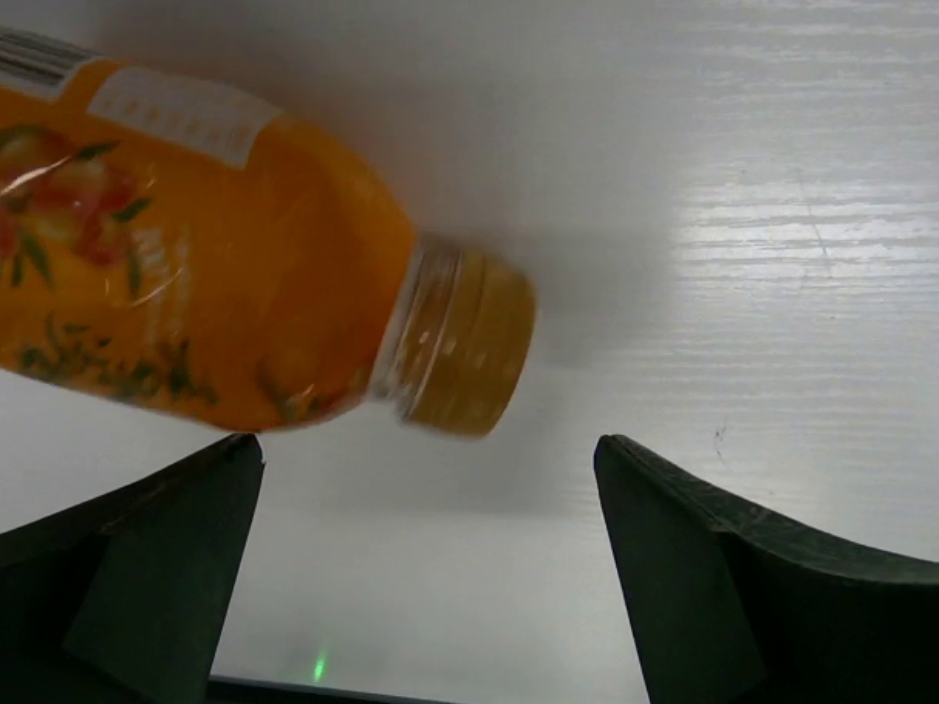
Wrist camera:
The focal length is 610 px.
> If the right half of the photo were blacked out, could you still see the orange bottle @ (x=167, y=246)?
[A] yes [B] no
A
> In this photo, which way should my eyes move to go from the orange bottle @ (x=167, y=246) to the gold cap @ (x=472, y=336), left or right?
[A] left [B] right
B
